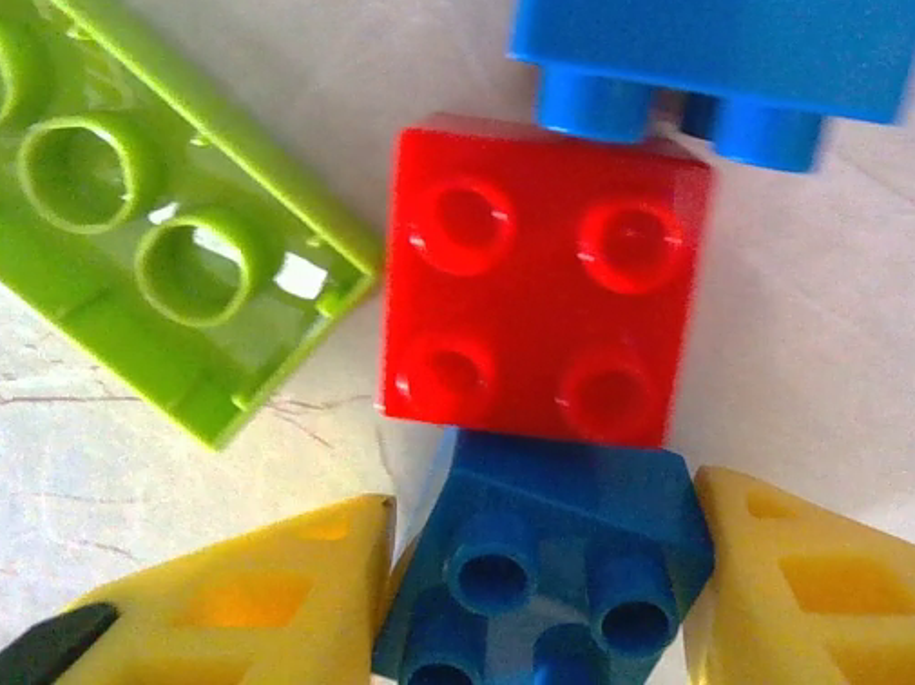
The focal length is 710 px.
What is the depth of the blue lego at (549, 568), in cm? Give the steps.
Real size ≈ 3.2 cm
Endpoints: (404, 554), (703, 584)
Size in the image = sqrt((703 - 404)^2 + (584 - 554)^2) = 301 px
Distance from the camera = focal length * real size / size in the image = 710 * 3.2 / 301 = 7.5 cm
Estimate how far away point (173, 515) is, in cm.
10.4
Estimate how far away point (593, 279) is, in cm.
7.1
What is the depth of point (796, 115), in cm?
6.2
